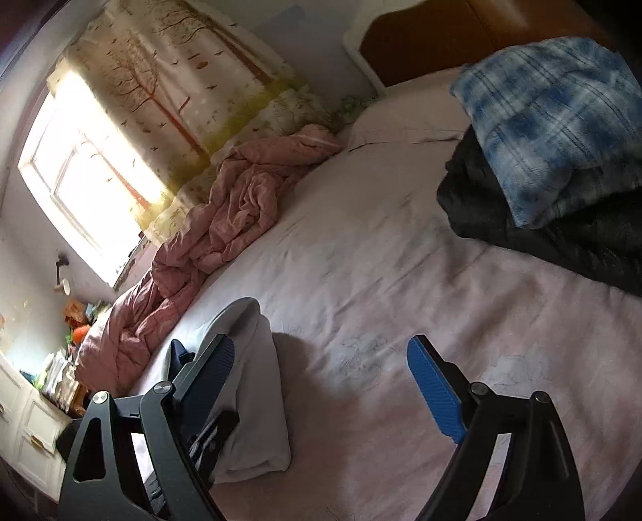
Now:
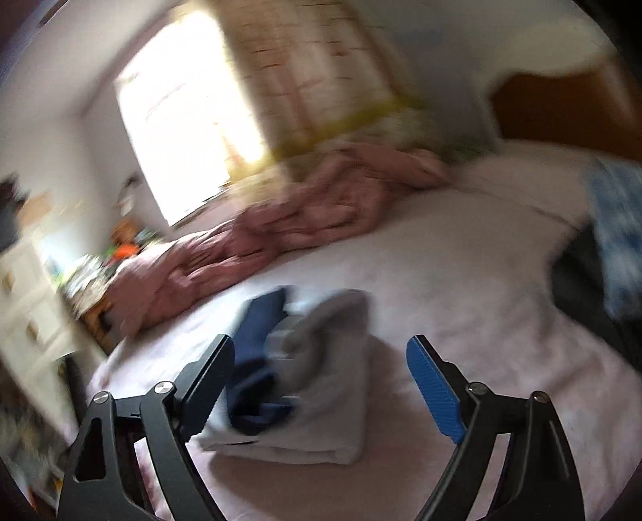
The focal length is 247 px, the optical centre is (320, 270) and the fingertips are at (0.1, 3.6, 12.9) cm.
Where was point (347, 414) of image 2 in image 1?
[270, 422]
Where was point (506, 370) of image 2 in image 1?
[414, 329]
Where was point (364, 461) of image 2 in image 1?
[295, 464]
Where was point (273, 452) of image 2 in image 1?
[228, 474]
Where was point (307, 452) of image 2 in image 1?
[251, 467]
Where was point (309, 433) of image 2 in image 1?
[243, 450]
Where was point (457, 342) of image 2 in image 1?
[357, 314]
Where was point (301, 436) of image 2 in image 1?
[237, 454]
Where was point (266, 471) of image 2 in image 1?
[233, 491]
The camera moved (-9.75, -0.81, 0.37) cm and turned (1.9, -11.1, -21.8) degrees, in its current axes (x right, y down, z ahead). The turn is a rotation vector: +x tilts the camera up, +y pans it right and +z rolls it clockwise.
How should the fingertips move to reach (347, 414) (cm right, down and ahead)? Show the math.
Match in image 1: (270, 422)
Lens distortion: too large to triangulate
Depth ≈ 20.5 cm
Right of the camera ≈ 2.5 cm
Down from the camera ≈ 13.7 cm
Offset = (right, down, depth) − fingertips = (2.5, 13.7, 20.5) − (0.1, 3.6, 12.9) = (2.4, 10.1, 7.6) cm
Would the fingertips close on that exact spot? no
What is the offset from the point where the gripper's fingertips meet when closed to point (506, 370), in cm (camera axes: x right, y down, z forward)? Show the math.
Match in image 1: (414, 329)
Lens distortion: too large to triangulate
Depth ≈ 18.8 cm
Right of the camera ≈ 19.4 cm
Down from the camera ≈ 10.4 cm
Offset = (right, down, depth) − fingertips = (19.4, 10.4, 18.8) − (0.1, 3.6, 12.9) = (19.3, 6.8, 5.9) cm
Would the fingertips close on that exact spot? no
